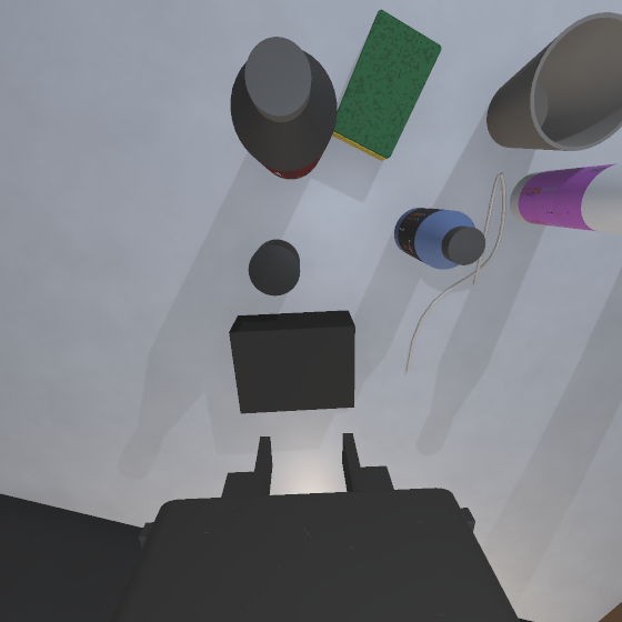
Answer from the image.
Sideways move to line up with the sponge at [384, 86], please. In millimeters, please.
right: 76 mm
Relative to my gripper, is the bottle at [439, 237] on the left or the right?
right
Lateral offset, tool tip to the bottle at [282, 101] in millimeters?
left: 10 mm
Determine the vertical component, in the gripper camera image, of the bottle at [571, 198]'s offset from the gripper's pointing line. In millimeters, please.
up: 120 mm
